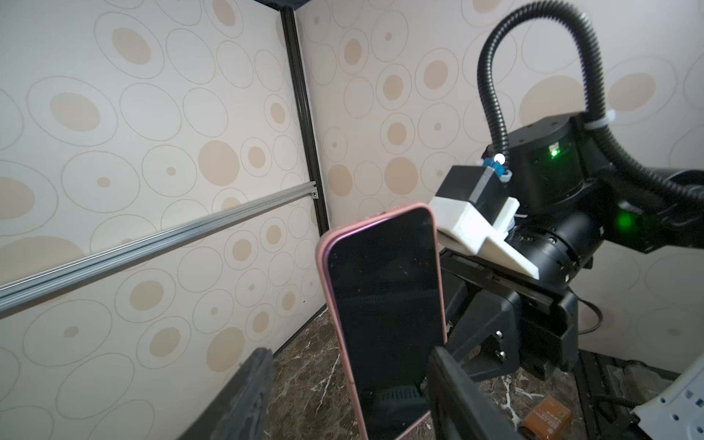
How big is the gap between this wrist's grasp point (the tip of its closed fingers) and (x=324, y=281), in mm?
41

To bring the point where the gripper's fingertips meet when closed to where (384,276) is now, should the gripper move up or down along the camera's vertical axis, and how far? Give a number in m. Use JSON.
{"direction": "up", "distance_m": 0.021}

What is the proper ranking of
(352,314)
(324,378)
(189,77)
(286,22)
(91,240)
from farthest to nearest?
(286,22) > (324,378) > (189,77) > (91,240) > (352,314)

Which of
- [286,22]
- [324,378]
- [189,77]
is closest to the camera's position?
[189,77]

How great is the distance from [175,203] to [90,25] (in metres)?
0.318

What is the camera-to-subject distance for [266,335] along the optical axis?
768 mm

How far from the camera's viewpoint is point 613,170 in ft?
0.625

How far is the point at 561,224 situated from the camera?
209 millimetres

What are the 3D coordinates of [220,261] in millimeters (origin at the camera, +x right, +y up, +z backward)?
(-334, -101, -644)

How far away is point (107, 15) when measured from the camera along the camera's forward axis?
451mm

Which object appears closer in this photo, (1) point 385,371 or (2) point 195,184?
(1) point 385,371

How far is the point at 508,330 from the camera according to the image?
0.170 metres

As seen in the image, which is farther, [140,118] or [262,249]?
[262,249]

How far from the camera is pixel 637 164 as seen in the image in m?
0.176

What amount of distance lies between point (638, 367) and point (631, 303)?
0.117 m

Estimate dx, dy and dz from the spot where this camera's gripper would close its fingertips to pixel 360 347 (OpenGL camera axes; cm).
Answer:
(0.8, -1.7, -4.6)

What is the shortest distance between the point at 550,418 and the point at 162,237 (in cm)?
80.5

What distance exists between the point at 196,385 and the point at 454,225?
73.7 cm

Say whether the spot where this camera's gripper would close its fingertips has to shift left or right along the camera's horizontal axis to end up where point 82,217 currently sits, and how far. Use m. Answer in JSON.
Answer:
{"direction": "left", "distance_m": 0.470}

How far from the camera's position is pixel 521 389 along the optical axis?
53.7 centimetres

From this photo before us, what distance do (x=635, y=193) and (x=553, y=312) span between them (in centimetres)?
11.4

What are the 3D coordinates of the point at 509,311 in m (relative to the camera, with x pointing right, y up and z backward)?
(0.109, -0.057, -0.166)

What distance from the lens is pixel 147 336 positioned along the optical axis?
0.521 meters

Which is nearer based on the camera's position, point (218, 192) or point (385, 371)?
point (385, 371)

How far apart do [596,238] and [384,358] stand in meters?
0.212

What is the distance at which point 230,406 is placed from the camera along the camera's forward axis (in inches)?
2.55

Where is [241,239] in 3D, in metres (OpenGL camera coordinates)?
(-0.299, -0.053, -0.690)
